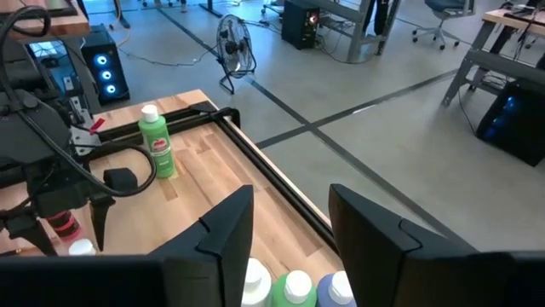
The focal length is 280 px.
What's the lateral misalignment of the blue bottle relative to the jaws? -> Right 5.3cm
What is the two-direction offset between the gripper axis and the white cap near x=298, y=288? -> Right 1.7cm / down 17.8cm
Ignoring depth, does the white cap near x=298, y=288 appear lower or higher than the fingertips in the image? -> Lower
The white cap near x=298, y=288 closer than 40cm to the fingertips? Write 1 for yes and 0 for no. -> 1
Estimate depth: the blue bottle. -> Approximately 30.1cm
